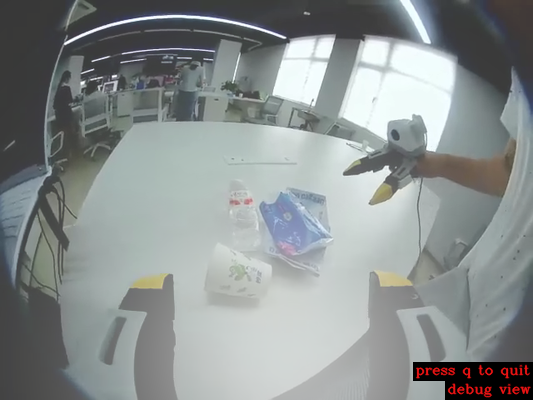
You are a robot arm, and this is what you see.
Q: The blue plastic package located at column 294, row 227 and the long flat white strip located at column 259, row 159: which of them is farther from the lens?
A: the long flat white strip
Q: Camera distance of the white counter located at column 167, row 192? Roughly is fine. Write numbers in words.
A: thirty-seven centimetres
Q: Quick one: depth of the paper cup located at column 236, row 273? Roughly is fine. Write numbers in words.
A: twenty centimetres
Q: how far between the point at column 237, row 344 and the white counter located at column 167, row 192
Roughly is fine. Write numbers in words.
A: thirty-six centimetres
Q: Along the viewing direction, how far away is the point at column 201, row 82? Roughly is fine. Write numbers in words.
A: two hundred seventeen centimetres
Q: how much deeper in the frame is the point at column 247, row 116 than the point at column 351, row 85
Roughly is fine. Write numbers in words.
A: ninety-seven centimetres
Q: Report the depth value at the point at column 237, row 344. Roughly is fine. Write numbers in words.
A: seventeen centimetres
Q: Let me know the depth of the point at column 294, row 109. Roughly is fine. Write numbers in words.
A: three hundred eight centimetres
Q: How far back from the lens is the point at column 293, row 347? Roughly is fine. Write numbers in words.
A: eighteen centimetres
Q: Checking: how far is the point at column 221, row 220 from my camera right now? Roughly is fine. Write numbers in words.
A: thirty-five centimetres
